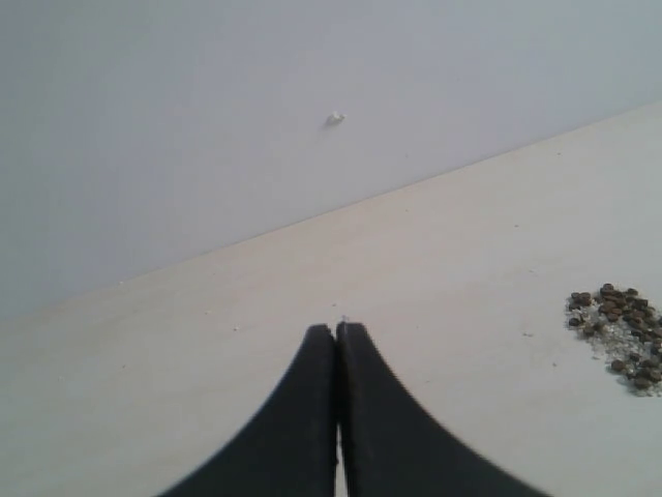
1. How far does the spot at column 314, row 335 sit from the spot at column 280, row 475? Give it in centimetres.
Around 4.7 centimetres.
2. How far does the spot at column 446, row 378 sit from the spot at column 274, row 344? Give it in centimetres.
Around 16.6 centimetres.
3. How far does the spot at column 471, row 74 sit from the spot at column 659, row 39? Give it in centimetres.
Around 27.5 centimetres.
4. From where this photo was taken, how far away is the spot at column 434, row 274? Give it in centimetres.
The spot at column 434, row 274 sits about 51.1 centimetres away.
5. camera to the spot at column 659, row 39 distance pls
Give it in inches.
27.6 inches, roughly.
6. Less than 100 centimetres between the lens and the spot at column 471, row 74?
yes
